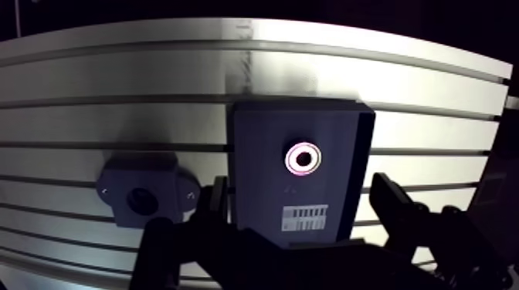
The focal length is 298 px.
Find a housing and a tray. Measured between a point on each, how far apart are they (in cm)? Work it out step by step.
Housing: pixel (143, 197), depth ≈ 29.0 cm
Tray: pixel (258, 154), depth ≈ 28.6 cm
Offset in the image plane ≈ 12.7 cm
Depth offset = 29.0 - 28.6 = 0.4 cm
Distance = √(offset in the image plane² + depth offset²) = √(12.7² + 0.4²) = 12.7 cm
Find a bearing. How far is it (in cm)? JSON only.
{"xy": [302, 158], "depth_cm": 28.5}
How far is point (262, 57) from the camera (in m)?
0.25
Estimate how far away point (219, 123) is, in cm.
27.7
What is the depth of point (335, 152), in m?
0.29
